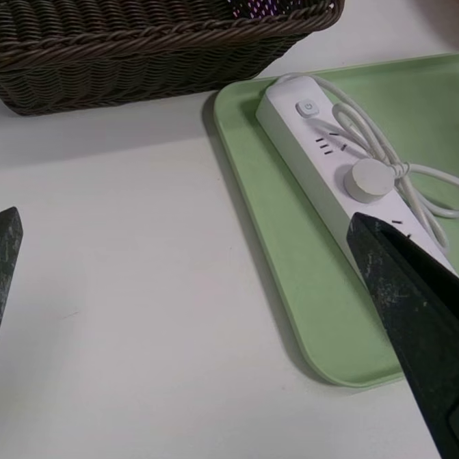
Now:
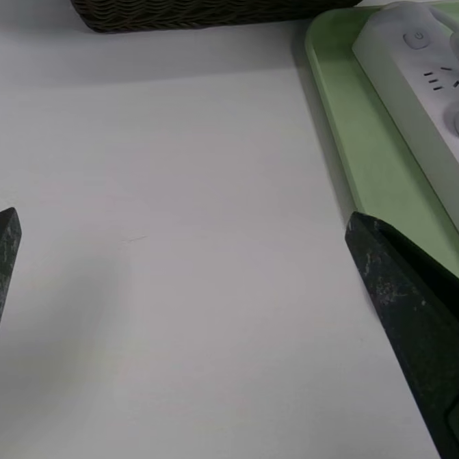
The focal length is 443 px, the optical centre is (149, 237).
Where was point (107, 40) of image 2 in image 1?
[30, 121]
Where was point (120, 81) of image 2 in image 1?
[46, 161]
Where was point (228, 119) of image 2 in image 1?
[148, 190]
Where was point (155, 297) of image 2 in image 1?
[91, 370]
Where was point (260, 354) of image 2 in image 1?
[192, 414]
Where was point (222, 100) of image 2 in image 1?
[142, 173]
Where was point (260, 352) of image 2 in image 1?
[193, 412]
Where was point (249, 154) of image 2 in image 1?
[170, 222]
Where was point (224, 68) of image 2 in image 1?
[142, 142]
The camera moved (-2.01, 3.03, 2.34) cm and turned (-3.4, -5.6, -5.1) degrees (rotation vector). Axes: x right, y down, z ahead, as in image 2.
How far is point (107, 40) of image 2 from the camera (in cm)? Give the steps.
Match in image 1: (30, 121)
Lens distortion: small
Without the rotation = (30, 121) rotated by (3.4, 5.6, 5.1) degrees = (85, 87)
Shift in y = 87 − 40 = 47 px
Pixels from centre = 87 − 237 = -150 px
Depth = (focal length × move down − pixels from centre × move ahead) / shift = (443 × 3.03 − (-150) × 2.34) / 47 = (1342.29 − (-351)) / 47 = 1693.29 / 47 = 36.0 cm
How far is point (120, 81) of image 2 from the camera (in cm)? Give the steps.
Match in image 1: (46, 161)
Lens distortion: small
Without the rotation = (46, 161) rotated by (3.4, 5.6, 5.1) degrees = (98, 128)
Shift in y = 128 − 81 = 47 px
Pixels from centre = 128 − 237 = -109 px
Depth = (focal length × move down − pixels from centre × move ahead) / shift = (443 × 3.03 − (-109) × 2.34) / 47 = (1342.29 − (-255.06)) / 47 = 1597.35 / 47 = 34.0 cm
